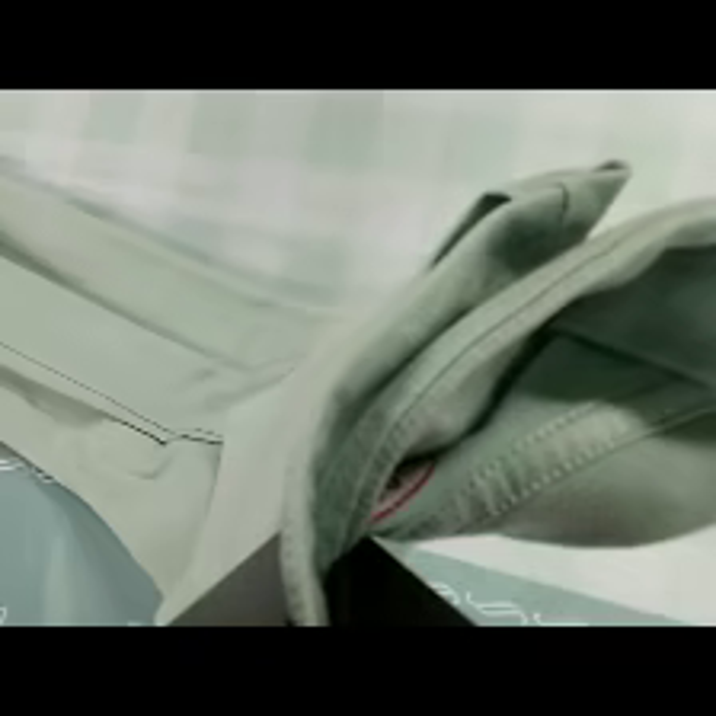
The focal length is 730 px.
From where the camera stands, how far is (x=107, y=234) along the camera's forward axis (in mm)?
446

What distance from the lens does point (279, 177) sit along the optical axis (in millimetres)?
420

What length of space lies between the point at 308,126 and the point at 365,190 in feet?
0.170

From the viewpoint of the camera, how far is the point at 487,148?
0.380 meters

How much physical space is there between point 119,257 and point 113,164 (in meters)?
0.065

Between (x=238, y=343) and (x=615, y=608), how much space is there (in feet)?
0.770

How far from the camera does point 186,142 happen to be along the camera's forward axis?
44.0 cm

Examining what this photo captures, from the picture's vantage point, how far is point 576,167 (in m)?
0.368

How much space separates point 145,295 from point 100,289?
29 millimetres

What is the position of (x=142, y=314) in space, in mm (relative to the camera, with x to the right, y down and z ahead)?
(-98, -48, 424)

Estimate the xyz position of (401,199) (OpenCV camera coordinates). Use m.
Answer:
(0.049, -0.107, 0.396)

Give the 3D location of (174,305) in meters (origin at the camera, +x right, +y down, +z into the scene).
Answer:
(-0.079, -0.053, 0.422)

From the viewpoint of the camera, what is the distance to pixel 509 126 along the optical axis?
0.376 metres

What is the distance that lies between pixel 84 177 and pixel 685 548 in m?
0.400

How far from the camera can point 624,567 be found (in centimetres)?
35.3

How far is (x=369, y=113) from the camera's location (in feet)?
1.318

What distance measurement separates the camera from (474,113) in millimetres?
382

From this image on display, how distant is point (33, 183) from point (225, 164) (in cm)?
13.7
